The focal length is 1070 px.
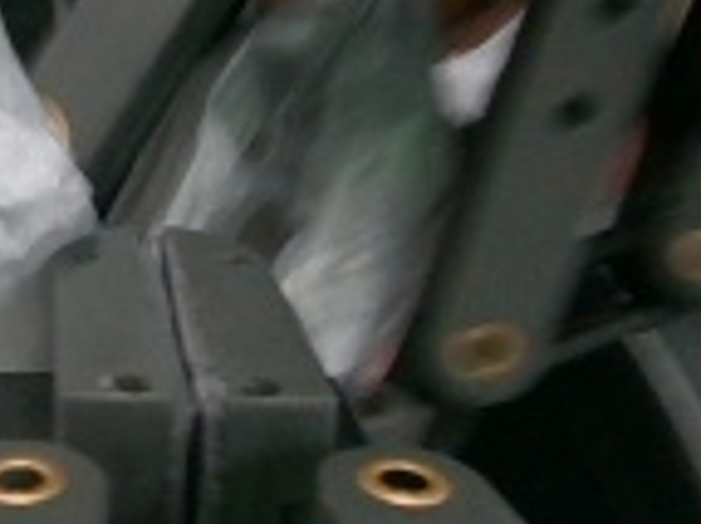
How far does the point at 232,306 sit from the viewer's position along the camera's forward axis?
0.337 ft

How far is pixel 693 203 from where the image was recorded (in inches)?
4.81

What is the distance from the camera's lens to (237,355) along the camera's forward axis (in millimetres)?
94

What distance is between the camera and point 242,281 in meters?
0.112

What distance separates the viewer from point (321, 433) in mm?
89

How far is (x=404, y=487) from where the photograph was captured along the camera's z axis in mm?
84
